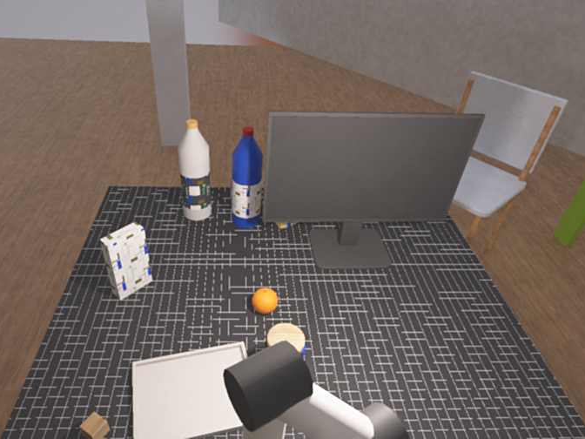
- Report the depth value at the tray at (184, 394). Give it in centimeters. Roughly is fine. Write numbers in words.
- Eighty-six centimetres.
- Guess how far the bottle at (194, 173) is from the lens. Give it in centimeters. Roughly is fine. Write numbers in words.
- One hundred twenty-one centimetres.
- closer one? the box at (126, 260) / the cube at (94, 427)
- The cube.
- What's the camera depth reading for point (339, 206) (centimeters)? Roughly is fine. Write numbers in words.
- One hundred sixteen centimetres.
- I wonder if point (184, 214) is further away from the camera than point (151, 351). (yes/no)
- Yes.
